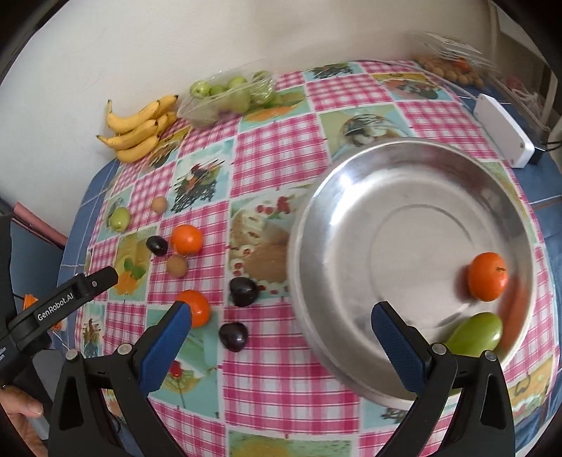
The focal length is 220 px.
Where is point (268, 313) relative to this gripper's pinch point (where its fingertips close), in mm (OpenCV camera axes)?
(-11, 26, 51)

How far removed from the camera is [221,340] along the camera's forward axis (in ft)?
0.549

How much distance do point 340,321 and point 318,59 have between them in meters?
0.462

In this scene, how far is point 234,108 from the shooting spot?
0.306 metres

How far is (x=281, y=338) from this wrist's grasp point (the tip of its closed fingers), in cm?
5.9

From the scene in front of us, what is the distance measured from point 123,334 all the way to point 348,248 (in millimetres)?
310

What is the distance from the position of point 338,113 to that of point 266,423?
363 millimetres

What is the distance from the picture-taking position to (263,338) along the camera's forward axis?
17.2cm

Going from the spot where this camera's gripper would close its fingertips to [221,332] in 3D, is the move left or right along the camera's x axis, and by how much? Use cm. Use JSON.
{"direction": "left", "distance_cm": 5.1}

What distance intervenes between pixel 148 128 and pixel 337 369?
0.504 metres

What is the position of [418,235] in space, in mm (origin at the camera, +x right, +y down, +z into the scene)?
(123, -5, 162)

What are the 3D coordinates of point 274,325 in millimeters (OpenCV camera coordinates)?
(-5, 72, 174)

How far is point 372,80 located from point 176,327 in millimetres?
419

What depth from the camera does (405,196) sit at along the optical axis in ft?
0.585

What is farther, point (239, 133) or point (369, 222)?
point (239, 133)

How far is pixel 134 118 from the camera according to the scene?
344 mm

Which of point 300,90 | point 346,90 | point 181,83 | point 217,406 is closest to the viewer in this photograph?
point 217,406

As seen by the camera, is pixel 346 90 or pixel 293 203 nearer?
pixel 293 203

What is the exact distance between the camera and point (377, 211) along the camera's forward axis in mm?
183

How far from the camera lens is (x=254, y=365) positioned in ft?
0.538

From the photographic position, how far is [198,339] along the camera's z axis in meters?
0.189

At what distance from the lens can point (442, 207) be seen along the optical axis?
0.161 m

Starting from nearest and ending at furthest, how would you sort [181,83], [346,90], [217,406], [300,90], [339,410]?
[339,410]
[217,406]
[346,90]
[300,90]
[181,83]

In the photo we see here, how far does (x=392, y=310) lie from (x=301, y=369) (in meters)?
0.101

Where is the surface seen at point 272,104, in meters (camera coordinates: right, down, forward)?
(-0.012, -0.227, 0.307)

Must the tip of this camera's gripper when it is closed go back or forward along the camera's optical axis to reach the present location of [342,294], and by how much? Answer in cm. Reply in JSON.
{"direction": "forward", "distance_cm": 3.6}
